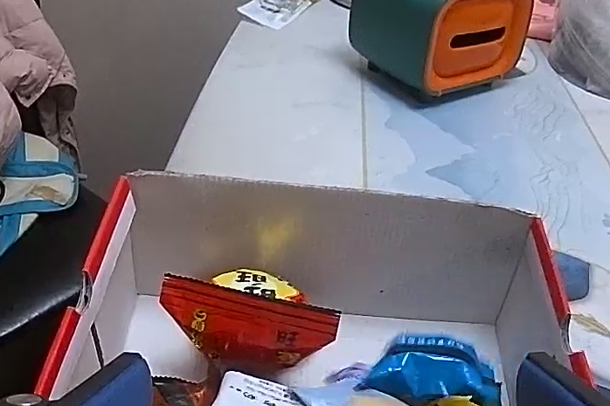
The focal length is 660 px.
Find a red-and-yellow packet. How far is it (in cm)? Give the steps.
Position in the image: (227, 323)
Opposite edges: (166, 310), (327, 344)
Size in the image = √((327 - 166)² + (344 - 310)²) = 165 px
Real size ≈ 9.8 cm
Depth = focal length × real size / size in the image = 660 × 9.8 / 165 = 39.2 cm
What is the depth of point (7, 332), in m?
0.80
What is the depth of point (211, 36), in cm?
124.9
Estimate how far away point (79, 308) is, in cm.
33.0
